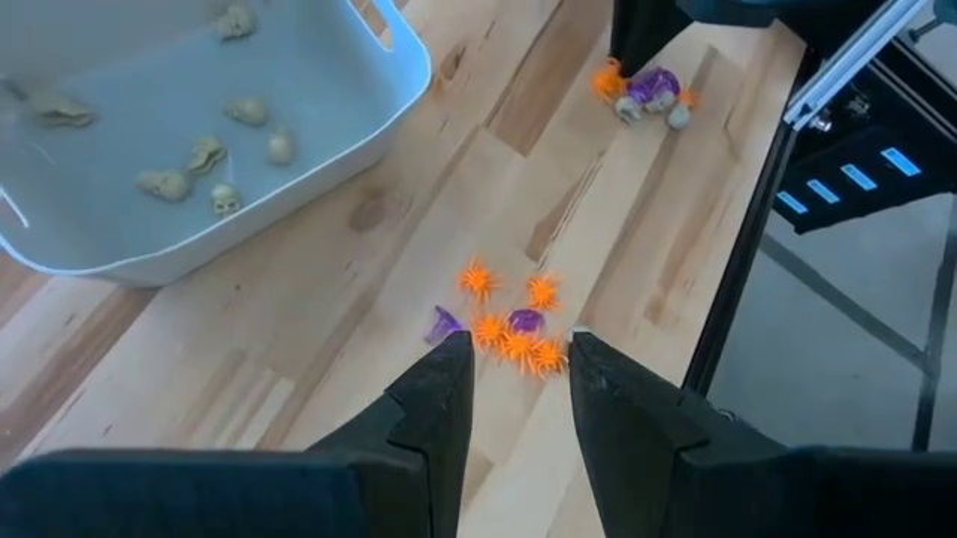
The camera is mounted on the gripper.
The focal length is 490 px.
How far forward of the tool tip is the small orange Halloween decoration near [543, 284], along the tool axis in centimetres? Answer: 21.3
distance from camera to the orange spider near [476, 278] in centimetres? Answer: 31.7
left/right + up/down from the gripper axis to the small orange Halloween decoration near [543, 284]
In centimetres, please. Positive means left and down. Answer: [-3.1, 6.5]
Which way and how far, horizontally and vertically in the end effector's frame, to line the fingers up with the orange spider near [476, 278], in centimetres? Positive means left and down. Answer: [1.4, 5.6]
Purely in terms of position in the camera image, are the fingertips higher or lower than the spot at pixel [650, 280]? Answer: lower
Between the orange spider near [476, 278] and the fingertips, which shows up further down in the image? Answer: the fingertips
